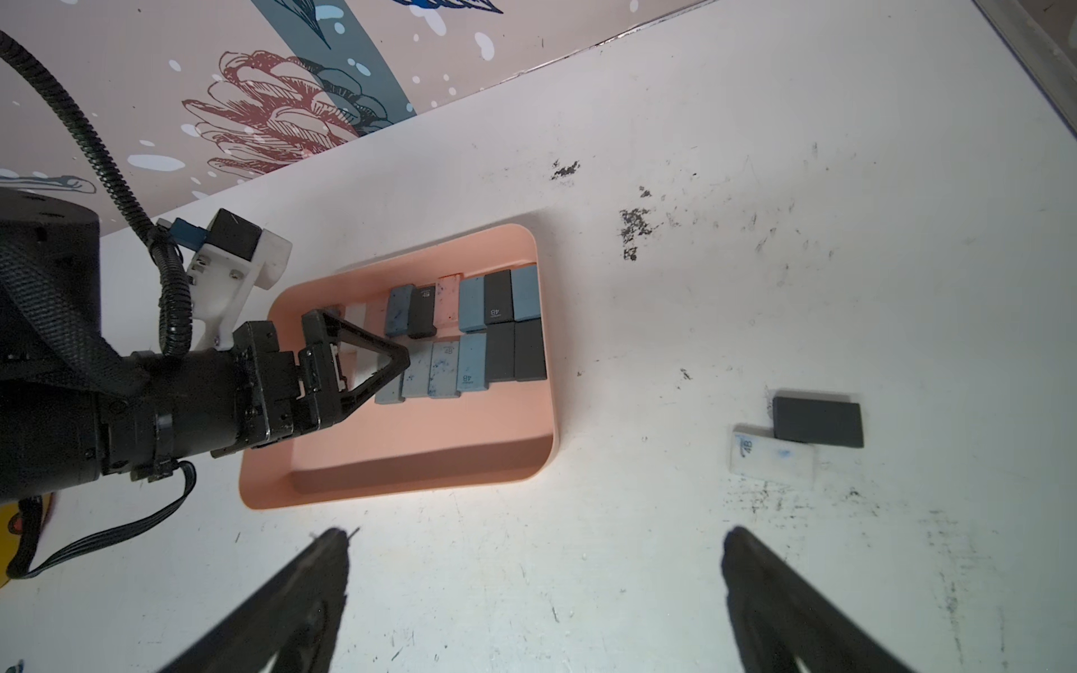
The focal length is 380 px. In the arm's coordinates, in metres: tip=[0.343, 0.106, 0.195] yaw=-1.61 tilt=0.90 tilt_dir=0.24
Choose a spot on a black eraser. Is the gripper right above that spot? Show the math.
Black eraser: pixel (816, 420)
Spot straight below the gripper: (622, 519)
Offset right in the picture ≈ 0.122 m
Offset up in the picture ≈ 0.056 m
Picture right, in the arm's axes = (cos(yaw), sin(yaw)) = (cos(-1.61), sin(-1.61)) = (-0.039, -0.999)
Picture up, in the arm's axes = (-sin(yaw), cos(yaw)) = (0.999, -0.039)
Move = offset right × picture right + offset up × picture up = 0.122 × (-0.039, -0.999) + 0.056 × (0.999, -0.039) = (0.051, -0.124) m
New position = tip + move = (0.343, 0.106) + (0.051, -0.124) = (0.394, -0.018) m
Length of the move = √(0.051² + (-0.124)²) = 0.134 m
Lined up (within 0.02 m)? 0.134 ≥ 0.02, so no
